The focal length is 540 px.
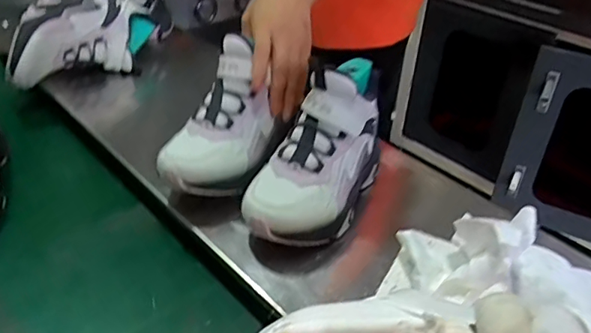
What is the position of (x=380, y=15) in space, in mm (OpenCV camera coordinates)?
(160, -285, 1014)

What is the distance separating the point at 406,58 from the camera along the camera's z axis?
1.79 m

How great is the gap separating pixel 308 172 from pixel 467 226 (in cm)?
15.6

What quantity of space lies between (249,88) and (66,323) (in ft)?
0.95

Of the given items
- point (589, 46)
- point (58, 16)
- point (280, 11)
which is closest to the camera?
point (280, 11)

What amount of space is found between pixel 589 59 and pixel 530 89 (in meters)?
0.16

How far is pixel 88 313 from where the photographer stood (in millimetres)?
495

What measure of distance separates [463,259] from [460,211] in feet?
0.44

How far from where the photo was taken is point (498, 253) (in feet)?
1.41

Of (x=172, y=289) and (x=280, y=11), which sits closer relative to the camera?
(x=172, y=289)

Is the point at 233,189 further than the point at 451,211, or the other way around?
the point at 451,211

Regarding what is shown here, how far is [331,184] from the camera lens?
0.54 m

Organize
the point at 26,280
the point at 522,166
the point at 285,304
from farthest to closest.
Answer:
the point at 522,166 > the point at 26,280 > the point at 285,304

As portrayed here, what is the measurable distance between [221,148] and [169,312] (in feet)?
0.56

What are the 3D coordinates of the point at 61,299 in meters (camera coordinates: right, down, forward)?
(-0.219, 0.125, 0.505)

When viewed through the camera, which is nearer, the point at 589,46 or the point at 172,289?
the point at 172,289

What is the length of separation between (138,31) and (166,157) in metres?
0.36

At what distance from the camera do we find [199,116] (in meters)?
0.58

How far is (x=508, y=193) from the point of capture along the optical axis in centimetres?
155.9

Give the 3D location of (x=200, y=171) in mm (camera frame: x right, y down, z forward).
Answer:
(-96, 5, 546)

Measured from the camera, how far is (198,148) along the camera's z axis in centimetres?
55.5

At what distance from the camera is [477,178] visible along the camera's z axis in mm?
1797

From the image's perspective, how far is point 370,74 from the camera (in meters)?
0.58
